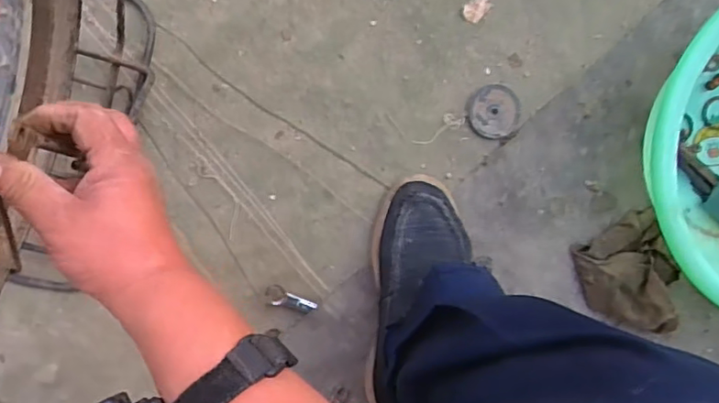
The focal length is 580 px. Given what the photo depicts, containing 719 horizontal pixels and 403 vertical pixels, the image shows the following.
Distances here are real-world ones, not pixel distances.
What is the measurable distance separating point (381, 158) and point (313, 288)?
0.537ft

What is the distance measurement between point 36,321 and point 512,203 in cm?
54.6

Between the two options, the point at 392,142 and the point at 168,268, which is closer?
the point at 168,268

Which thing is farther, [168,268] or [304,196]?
[304,196]

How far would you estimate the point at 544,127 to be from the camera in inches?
25.26

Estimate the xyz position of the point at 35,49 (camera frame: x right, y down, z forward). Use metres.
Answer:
(-0.275, -0.130, 0.488)

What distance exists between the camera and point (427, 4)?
613mm

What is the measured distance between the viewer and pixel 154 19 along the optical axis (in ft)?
1.942

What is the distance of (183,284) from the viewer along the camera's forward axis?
0.328 m

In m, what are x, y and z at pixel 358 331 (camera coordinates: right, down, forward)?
(-0.001, 0.144, 0.639)

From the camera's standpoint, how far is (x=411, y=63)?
2.058 ft

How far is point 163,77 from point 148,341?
0.375m

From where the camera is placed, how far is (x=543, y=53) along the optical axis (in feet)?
2.068

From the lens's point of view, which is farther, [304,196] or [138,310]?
[304,196]

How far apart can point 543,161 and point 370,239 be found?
0.696 feet

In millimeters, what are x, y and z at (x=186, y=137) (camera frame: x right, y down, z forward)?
(-188, -69, 625)

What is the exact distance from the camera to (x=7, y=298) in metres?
0.625

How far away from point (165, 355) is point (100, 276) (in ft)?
0.191

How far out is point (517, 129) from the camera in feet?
2.070

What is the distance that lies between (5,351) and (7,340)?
0.044 feet

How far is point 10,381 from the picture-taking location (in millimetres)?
646
